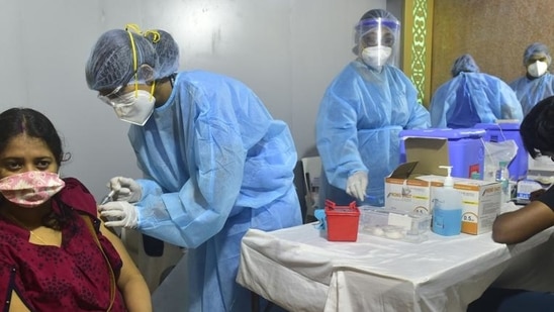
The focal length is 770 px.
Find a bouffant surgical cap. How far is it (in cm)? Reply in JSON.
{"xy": [118, 60], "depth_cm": 226.7}
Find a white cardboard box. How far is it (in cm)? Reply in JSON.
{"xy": [473, 202], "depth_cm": 231.7}
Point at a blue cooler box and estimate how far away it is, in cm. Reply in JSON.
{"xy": [456, 149], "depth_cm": 258.5}
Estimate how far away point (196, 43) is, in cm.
345.4
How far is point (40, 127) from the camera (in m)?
2.069
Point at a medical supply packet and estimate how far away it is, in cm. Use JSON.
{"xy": [394, 224], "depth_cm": 233.4}
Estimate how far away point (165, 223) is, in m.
2.292
